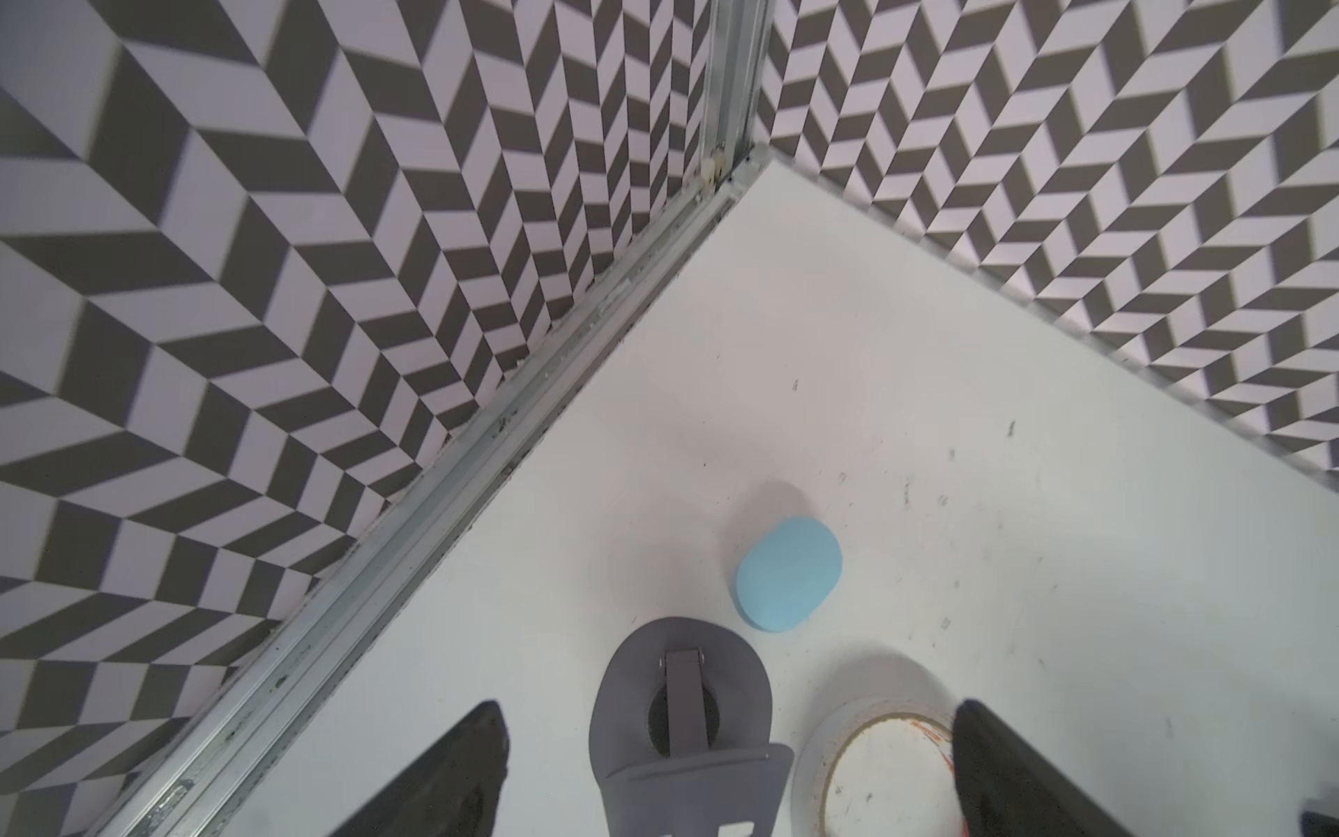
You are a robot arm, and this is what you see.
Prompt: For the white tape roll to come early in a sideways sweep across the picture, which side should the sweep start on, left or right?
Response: right

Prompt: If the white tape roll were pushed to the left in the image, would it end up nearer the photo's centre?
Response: yes

